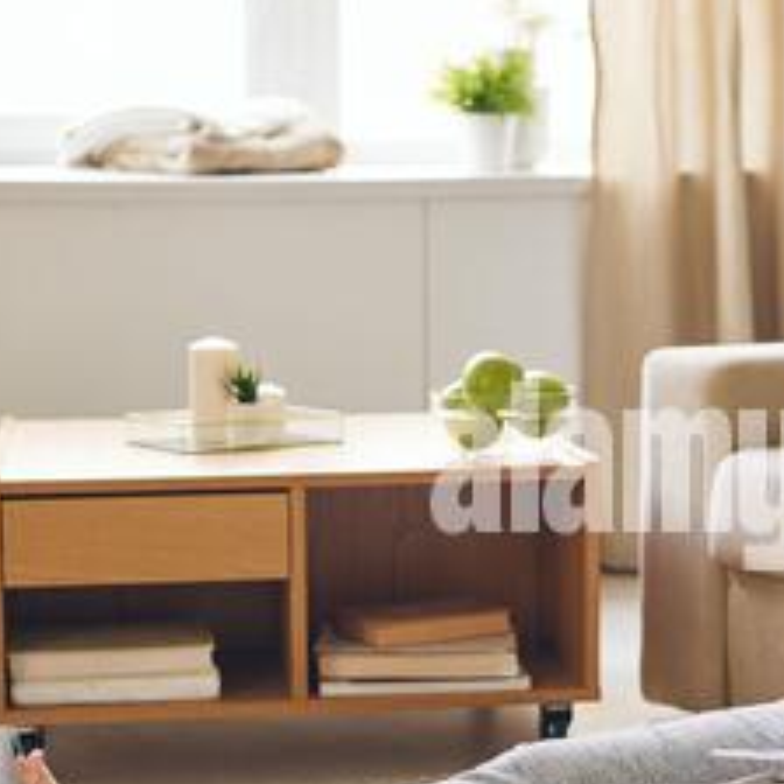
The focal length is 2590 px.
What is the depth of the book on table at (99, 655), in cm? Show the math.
Endpoints: (8, 654), (214, 649)
Physical span ≈ 25.5 cm
Apparent span = √((214 − 8)² + (654 − 649)²) = 206 px
Distance = focal length × physical span / apparent span = 2590 × 25.5 / 206 = 320.6 cm
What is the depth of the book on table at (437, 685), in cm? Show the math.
Endpoints: (318, 689), (531, 683)
Physical span ≈ 26.8 cm
Apparent span = √((531 − 318)² + (689 − 683)²) = 213 px
Distance = focal length × physical span / apparent span = 2590 × 26.8 / 213 = 325.9 cm
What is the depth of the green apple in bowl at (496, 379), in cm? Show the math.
Endpoints: (502, 353), (477, 409)
Physical span ≈ 7.8 cm
Apparent span = √((502 − 477)² + (409 − 353)²) = 61 px
Distance = focal length × physical span / apparent span = 2590 × 7.8 / 61 = 331.2 cm
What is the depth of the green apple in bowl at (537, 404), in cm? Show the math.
Endpoints: (552, 373), (522, 434)
Physical span ≈ 8.9 cm
Apparent span = √((552 − 522)² + (434 − 373)²) = 68 px
Distance = focal length × physical span / apparent span = 2590 × 8.9 / 68 = 339.0 cm
